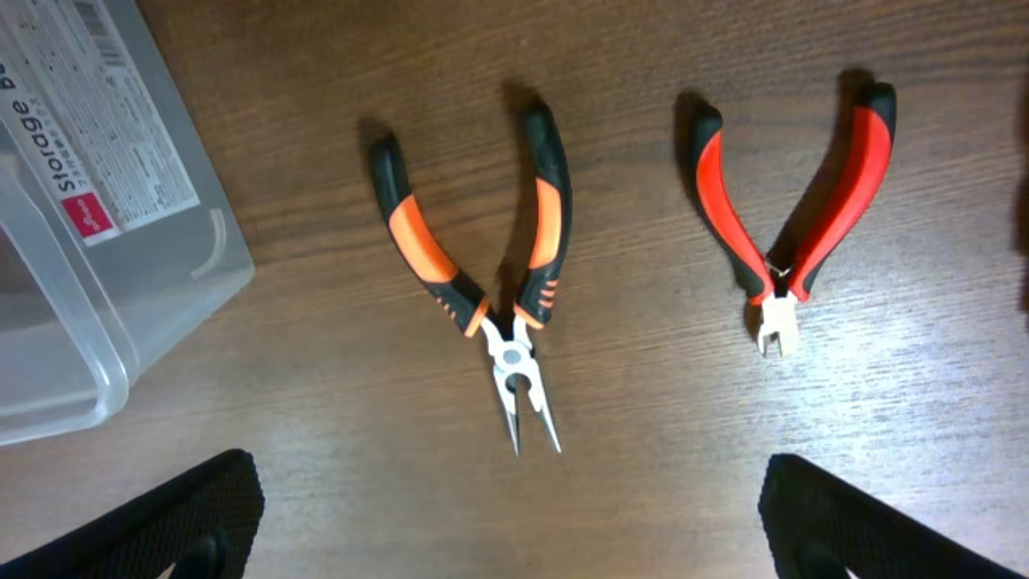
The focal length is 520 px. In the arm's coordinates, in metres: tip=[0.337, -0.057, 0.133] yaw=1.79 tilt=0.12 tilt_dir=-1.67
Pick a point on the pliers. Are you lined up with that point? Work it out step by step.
Pliers: pixel (447, 283)
Going straight down, the gripper lands at: (546, 255)
Error right in the picture ≈ -0.041 m
Error up in the picture ≈ -0.014 m
Picture right, in the arm's axes = (cos(yaw), sin(yaw)) = (cos(1.79), sin(1.79)) = (-0.217, 0.976)
Picture up, in the arm's axes = (-sin(yaw), cos(yaw)) = (-0.976, -0.217)
Move = error right · picture right + error up · picture up = -0.041 · (-0.217, 0.976) + (-0.014) · (-0.976, -0.217) = (0.023, -0.037) m
Goal = tip + move = (0.337, -0.057) + (0.023, -0.037) = (0.360, -0.094) m
Distance to move = √(0.023² + (-0.037)²) = 0.044 m
Lined up (within 0.02 m)? 0.044 ≥ 0.02, so no
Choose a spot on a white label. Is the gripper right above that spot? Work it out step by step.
White label: pixel (61, 47)
Going straight down, the gripper lands at: (546, 255)
Error right in the picture ≈ -0.158 m
Error up in the picture ≈ 0.075 m
Picture right, in the arm's axes = (cos(yaw), sin(yaw)) = (cos(1.79), sin(1.79)) = (-0.217, 0.976)
Picture up, in the arm's axes = (-sin(yaw), cos(yaw)) = (-0.976, -0.217)
Move = error right · picture right + error up · picture up = -0.158 · (-0.217, 0.976) + 0.075 · (-0.976, -0.217) = (-0.039, -0.170) m
Goal = tip + move = (0.337, -0.057) + (-0.039, -0.170) = (0.298, -0.227) m
Distance to move = √((-0.039)² + (-0.170)²) = 0.174 m
Lined up (within 0.02 m)? 0.174 ≥ 0.02, so no
